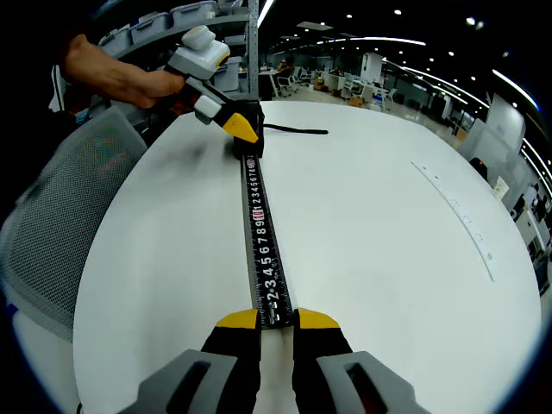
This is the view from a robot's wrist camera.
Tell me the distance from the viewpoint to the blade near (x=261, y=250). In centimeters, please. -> The range from the camera to the blade near (x=261, y=250) is 14.9 cm.
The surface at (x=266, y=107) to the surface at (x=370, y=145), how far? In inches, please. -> Between the surface at (x=266, y=107) and the surface at (x=370, y=145), the distance is 13.5 in.
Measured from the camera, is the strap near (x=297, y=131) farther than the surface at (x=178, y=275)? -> Yes
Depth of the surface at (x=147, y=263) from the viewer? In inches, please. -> Along the camera's viewing axis, the surface at (x=147, y=263) is 5.7 in out.
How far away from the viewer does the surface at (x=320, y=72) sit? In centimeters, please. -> In camera coordinates, the surface at (x=320, y=72) has a depth of 371.6 cm.
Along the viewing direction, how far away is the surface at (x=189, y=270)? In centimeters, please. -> The distance between the lens and the surface at (x=189, y=270) is 14.5 cm.
